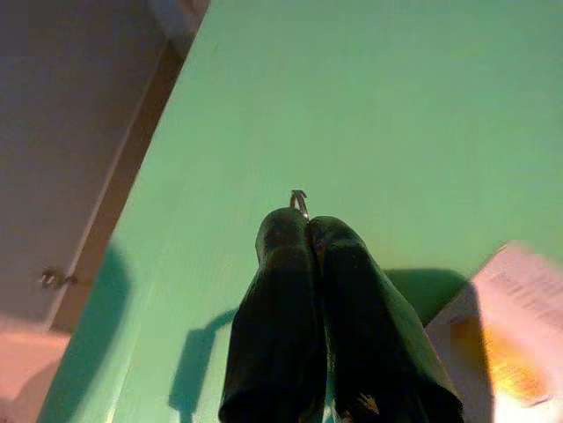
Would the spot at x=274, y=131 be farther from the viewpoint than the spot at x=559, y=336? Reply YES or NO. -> YES
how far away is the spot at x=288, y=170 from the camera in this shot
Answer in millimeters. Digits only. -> 203
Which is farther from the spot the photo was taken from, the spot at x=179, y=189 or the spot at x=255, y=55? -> spot at x=255, y=55
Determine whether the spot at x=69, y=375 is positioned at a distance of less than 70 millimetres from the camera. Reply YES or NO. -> NO
